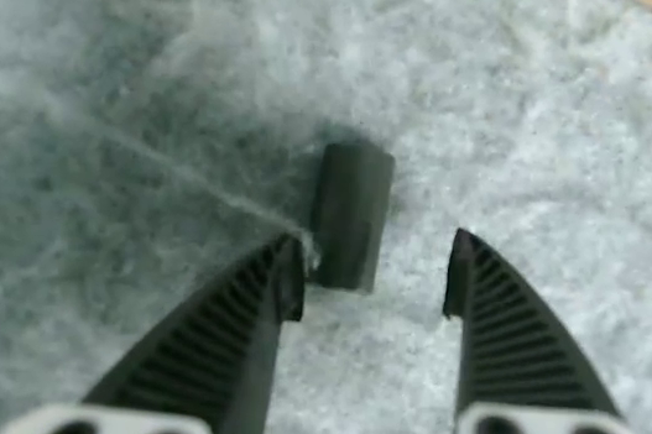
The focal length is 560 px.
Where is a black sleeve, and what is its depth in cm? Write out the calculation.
Pixel: (353, 213)
Edge pixels: (335, 289), (362, 139)
Size in pixels = sqrt((362 - 335)^2 + (289 - 139)^2) = 152 px
Physical size: about 3.5 cm
Distance from the camera = focal length * physical size / size in pixels = 560 * 3.5 / 152 = 12.9 cm
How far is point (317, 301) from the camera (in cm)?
13.6
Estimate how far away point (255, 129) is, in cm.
14.0
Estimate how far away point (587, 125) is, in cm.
15.6
